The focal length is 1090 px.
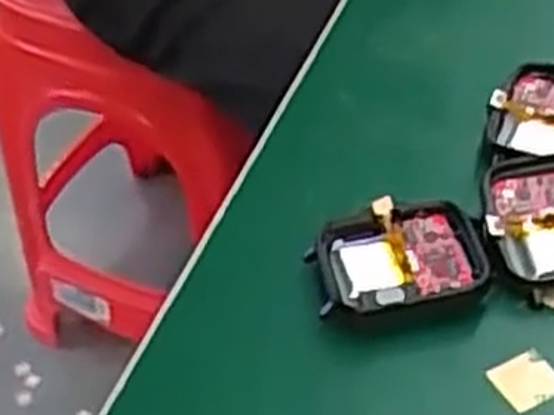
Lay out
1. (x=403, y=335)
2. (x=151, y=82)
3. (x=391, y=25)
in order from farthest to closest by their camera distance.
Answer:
(x=151, y=82), (x=391, y=25), (x=403, y=335)

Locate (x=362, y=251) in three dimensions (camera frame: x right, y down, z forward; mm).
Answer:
(23, 12, 296)

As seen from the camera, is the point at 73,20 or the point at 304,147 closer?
the point at 304,147

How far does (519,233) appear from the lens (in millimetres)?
297

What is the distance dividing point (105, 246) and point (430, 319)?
44.61 inches

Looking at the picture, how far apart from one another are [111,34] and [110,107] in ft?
0.40

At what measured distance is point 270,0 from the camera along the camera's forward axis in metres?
0.75

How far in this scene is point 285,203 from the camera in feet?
1.05

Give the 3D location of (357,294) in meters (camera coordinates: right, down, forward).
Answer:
(0.021, 0.023, 0.287)

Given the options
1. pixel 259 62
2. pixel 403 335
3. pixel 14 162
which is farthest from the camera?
pixel 14 162

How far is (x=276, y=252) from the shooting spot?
308mm

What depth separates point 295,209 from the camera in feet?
1.04

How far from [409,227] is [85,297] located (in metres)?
0.88

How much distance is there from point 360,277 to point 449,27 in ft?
0.44

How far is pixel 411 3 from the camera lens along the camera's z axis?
40.0 centimetres

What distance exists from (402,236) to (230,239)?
0.168ft

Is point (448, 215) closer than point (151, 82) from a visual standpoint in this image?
Yes

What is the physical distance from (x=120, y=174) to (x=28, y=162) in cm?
28.5

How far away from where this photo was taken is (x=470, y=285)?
285 millimetres

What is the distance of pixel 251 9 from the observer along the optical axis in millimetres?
755

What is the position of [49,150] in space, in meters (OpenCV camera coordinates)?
(-0.218, -0.054, 1.085)

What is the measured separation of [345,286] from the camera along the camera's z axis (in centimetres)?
28.8
